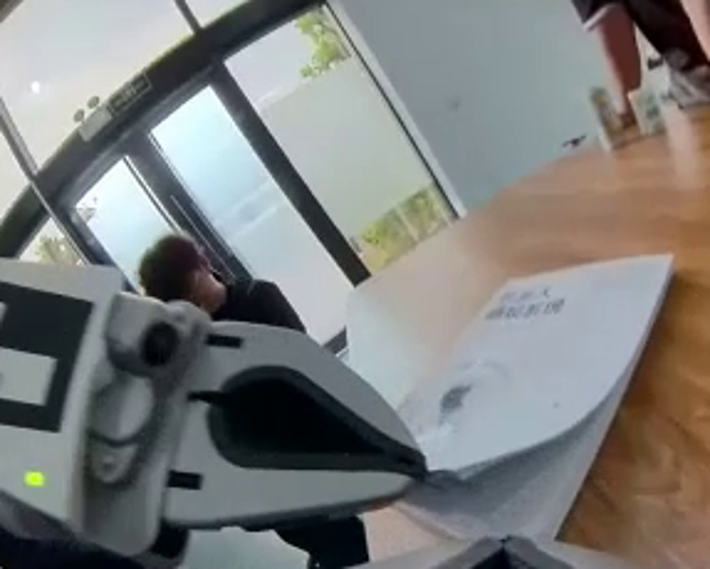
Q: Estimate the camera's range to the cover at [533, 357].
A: The camera is 0.8 feet from the cover at [533, 357].
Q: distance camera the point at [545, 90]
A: 9.0 feet.
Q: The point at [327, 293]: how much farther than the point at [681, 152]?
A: Roughly 9.3 feet.
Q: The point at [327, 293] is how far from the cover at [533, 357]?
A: It's about 10.0 feet.
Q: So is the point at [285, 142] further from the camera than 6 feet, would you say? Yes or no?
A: Yes.
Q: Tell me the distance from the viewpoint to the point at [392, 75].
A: Roughly 9.0 feet from the viewpoint.
